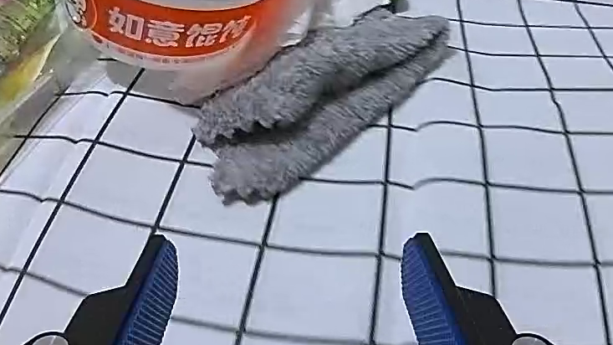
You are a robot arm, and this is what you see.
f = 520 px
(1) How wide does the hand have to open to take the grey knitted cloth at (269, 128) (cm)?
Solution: 5.3 cm
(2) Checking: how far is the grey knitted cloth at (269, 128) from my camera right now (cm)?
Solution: 23.4 cm
